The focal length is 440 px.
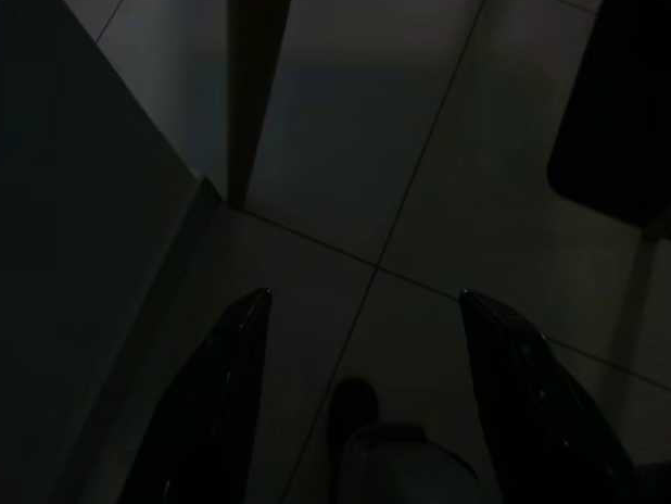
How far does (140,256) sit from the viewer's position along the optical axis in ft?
1.830

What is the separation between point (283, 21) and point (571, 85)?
63.4cm

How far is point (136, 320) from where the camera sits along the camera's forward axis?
595mm

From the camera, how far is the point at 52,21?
31.0cm

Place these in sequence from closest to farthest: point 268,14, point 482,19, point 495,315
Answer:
point 495,315 < point 268,14 < point 482,19

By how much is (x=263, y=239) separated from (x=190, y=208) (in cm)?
12.6

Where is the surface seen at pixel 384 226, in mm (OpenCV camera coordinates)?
(80, -41, 705)

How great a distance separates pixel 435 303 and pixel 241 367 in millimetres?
629

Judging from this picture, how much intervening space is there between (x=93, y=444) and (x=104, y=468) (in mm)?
44

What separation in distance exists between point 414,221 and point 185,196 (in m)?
0.354

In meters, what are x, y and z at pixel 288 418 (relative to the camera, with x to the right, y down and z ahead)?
(-0.070, 0.248, 0.644)

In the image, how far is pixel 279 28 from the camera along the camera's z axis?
366 millimetres

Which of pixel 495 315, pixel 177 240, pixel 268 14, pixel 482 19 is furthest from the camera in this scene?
pixel 482 19

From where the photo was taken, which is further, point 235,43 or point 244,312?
point 235,43

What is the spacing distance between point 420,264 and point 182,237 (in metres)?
0.365

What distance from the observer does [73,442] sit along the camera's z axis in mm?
553

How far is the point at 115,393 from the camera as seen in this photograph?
614mm

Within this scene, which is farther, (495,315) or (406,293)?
(406,293)

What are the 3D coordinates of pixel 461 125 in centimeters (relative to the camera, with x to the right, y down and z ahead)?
(21.8, -21.8, 75.1)

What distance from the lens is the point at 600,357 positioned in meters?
0.673

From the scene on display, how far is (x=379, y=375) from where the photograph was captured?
25.98 inches

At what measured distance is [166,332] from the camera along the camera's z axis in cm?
66.4

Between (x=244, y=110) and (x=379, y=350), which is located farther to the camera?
(x=379, y=350)
